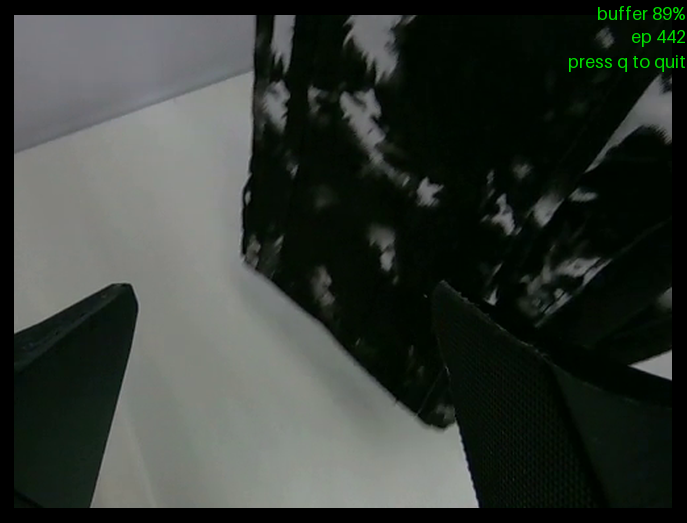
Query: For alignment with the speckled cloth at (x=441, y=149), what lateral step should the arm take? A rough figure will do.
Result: 8 cm to the right.
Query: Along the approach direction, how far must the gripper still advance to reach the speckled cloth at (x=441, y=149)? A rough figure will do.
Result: 11 cm.
